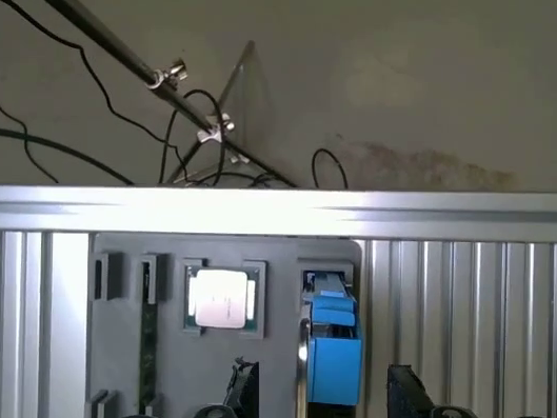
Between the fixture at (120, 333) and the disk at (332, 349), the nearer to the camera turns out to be the disk.
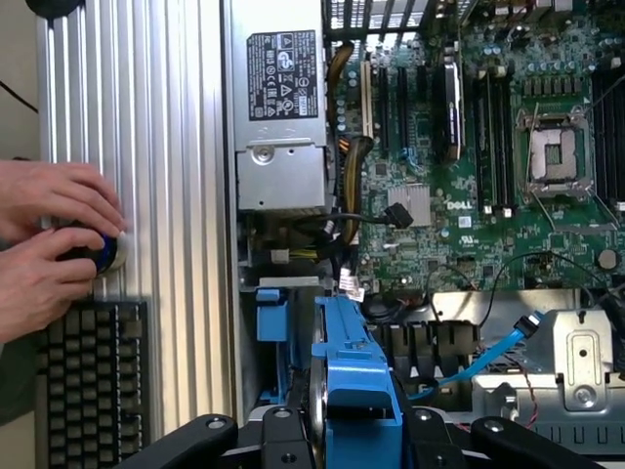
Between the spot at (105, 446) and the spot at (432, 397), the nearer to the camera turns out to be the spot at (432, 397).
